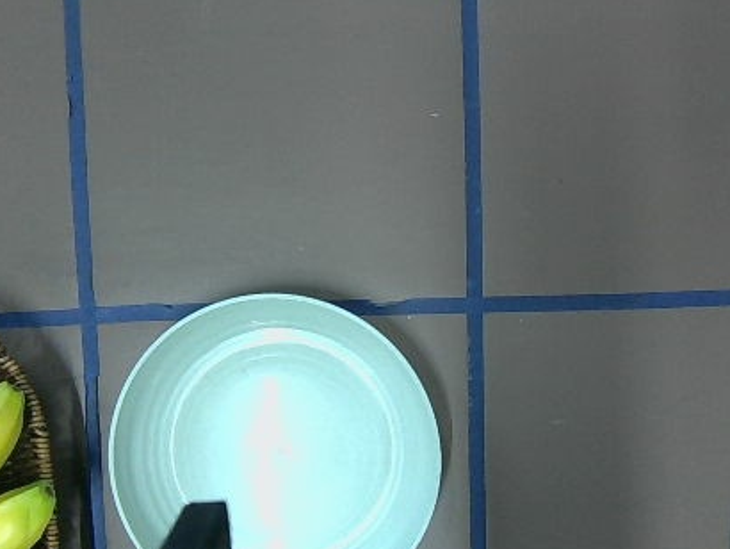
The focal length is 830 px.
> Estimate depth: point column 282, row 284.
51.7 cm.
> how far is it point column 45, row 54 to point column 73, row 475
25.9 cm.
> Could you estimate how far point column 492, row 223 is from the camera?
50.6 cm.
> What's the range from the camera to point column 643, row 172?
49.7 cm.
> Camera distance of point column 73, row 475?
53.0 cm.
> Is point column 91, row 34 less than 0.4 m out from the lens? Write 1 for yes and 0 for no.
0
